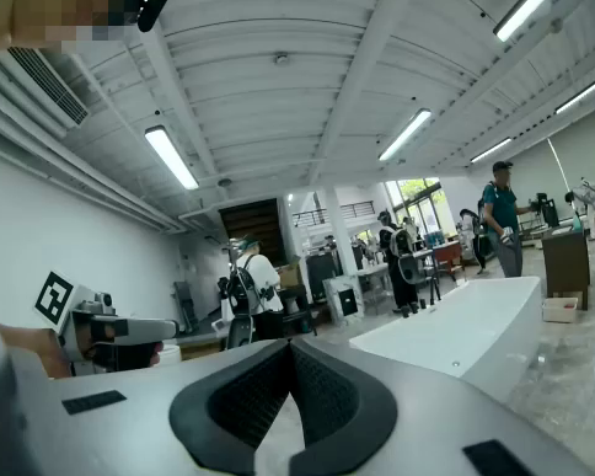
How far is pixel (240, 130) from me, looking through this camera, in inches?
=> approximately 83.6 inches
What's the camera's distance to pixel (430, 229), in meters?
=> approximately 4.354 meters
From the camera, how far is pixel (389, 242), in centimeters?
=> approximately 278.5 centimeters
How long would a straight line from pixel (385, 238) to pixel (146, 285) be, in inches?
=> approximately 156.6 inches
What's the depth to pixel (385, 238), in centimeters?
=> approximately 283.8 centimeters
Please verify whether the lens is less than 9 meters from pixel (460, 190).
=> yep
